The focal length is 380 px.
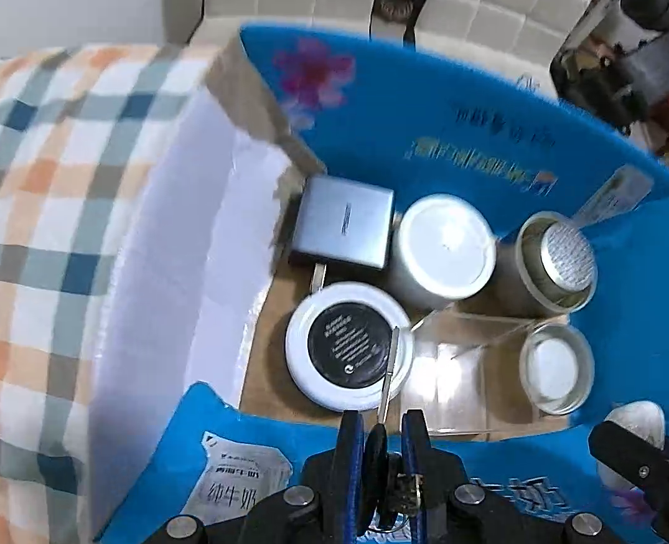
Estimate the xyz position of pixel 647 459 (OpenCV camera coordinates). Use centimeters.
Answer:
(12.0, 6.9, 9.6)

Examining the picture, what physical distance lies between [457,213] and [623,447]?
16.6 cm

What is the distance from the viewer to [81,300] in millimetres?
224

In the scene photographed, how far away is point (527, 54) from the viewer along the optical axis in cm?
79.9

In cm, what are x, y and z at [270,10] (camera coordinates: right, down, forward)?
(-16.7, -62.0, 73.7)

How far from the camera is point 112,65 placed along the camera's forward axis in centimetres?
28.2

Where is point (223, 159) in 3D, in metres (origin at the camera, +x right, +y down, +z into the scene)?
(-0.060, -0.061, 0.194)

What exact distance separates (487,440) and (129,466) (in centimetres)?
21.7

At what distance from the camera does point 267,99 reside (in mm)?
205

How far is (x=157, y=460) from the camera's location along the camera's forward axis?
14.9 cm

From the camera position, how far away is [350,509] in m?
0.065

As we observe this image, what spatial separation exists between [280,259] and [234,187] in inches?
2.26

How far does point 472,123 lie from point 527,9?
82.2 cm

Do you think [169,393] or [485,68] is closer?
[169,393]

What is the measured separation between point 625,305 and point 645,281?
2.5 cm

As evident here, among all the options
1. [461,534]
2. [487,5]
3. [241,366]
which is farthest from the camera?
[487,5]

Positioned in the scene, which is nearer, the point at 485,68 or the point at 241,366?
the point at 241,366

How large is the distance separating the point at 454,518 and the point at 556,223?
8.45 inches

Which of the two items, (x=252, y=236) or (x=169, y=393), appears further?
(x=252, y=236)

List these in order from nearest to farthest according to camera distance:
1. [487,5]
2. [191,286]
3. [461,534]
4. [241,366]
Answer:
[461,534] < [191,286] < [241,366] < [487,5]

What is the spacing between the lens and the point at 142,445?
0.459ft

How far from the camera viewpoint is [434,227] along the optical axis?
0.225 m

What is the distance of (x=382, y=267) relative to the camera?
8.69 inches
